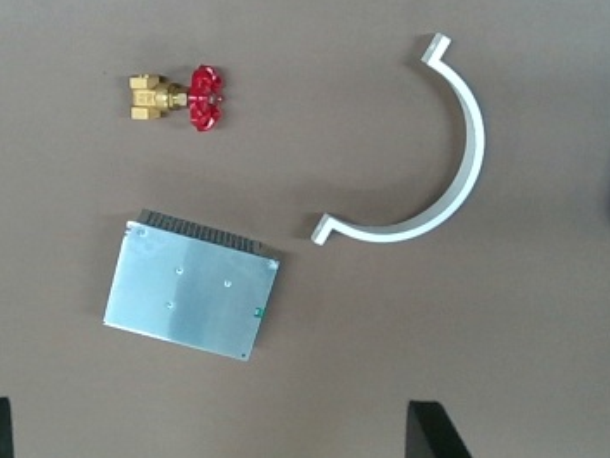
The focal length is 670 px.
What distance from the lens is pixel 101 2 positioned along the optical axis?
516 millimetres

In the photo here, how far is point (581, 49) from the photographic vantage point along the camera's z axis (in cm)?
55.9

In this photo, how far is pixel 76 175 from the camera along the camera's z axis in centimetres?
56.1

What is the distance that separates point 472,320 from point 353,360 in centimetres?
11.5

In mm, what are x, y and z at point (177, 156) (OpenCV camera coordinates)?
(-110, -62, 563)

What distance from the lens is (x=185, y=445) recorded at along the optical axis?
2.153 ft

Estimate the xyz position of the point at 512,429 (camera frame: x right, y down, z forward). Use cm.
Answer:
(19.8, 19.2, 67.5)

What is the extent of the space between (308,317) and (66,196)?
242 mm

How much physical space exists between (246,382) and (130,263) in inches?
6.71

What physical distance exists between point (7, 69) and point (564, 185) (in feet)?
1.59

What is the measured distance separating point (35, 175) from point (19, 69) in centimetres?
9.0

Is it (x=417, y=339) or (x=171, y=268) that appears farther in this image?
(x=417, y=339)

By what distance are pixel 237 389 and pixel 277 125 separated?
255 millimetres

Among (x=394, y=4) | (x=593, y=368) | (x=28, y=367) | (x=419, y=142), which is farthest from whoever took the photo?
(x=593, y=368)

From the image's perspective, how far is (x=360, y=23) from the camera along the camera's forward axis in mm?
538

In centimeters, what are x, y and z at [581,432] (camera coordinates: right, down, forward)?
(26.5, 19.6, 68.2)

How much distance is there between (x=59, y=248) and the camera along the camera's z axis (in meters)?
0.58

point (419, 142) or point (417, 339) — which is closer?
point (419, 142)

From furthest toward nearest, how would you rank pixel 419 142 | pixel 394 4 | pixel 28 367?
1. pixel 28 367
2. pixel 419 142
3. pixel 394 4

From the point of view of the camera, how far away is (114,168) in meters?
0.56

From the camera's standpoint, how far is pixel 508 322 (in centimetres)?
63.7

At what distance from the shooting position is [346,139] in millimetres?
568

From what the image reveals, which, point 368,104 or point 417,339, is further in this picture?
point 417,339
